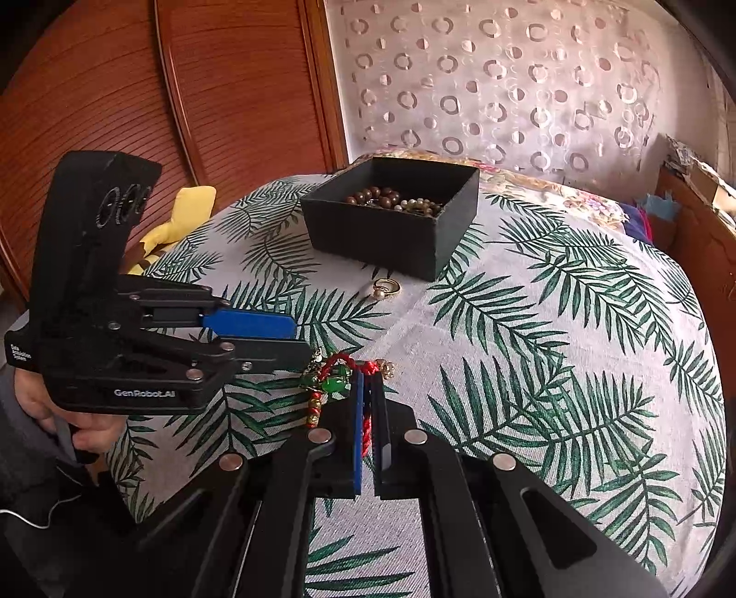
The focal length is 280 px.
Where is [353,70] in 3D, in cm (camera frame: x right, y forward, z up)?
(-10.2, 163.2, 188.6)

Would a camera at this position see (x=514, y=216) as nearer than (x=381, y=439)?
No

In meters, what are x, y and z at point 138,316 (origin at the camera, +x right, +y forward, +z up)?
(-0.125, 0.118, -0.003)

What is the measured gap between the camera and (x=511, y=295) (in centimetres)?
19.8

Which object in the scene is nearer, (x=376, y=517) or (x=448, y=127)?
(x=376, y=517)

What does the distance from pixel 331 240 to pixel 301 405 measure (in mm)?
151

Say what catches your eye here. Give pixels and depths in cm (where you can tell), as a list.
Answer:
- wooden wardrobe (184, 92)
- black open box (396, 216): 19.4 cm
- yellow plush (184, 216): 55.7 cm
- gold ring (385, 288)

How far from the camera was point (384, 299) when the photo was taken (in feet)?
0.698

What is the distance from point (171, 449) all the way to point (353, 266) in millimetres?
209

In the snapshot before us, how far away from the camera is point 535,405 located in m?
0.135

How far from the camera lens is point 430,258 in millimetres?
202

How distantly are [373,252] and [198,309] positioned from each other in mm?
143

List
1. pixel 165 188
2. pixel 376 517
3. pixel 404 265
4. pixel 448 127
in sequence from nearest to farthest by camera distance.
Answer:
pixel 376 517 < pixel 404 265 < pixel 165 188 < pixel 448 127

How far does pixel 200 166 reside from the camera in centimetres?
74.7

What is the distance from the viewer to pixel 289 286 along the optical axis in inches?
9.47

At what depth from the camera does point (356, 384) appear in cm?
11.1

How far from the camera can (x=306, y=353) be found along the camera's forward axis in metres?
0.152

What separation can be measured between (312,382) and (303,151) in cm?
128.7
